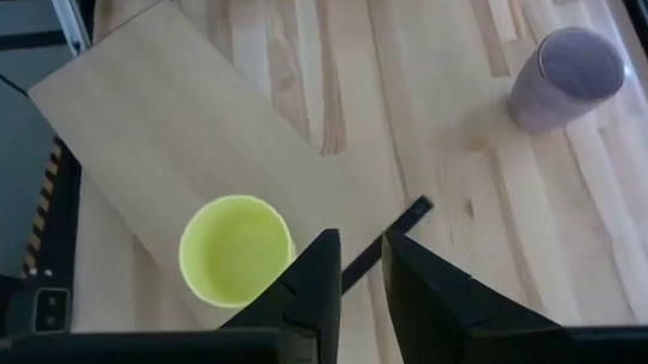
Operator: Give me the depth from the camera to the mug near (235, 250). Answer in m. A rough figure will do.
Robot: 0.38m.
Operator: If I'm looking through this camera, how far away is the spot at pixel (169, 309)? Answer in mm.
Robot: Somewhere near 421mm.
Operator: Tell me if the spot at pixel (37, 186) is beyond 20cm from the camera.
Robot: yes
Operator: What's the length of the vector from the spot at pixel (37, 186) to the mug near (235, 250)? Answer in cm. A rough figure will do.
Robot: It's about 27cm.
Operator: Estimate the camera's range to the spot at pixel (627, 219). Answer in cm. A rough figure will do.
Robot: Roughly 43cm.
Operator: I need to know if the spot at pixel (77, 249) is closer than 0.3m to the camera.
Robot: no
